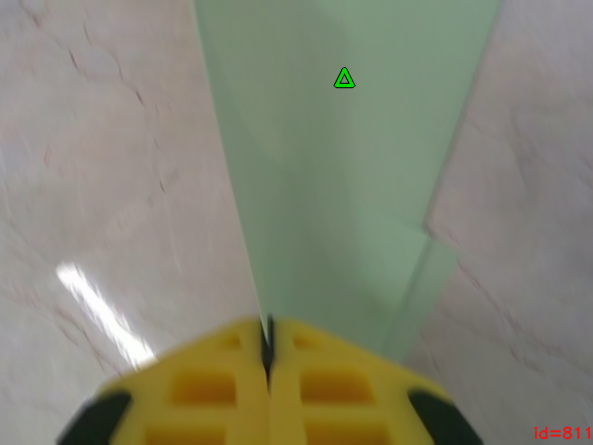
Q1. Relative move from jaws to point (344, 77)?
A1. right: 2.2 centimeters, up: 4.3 centimeters and forward: 5.7 centimeters

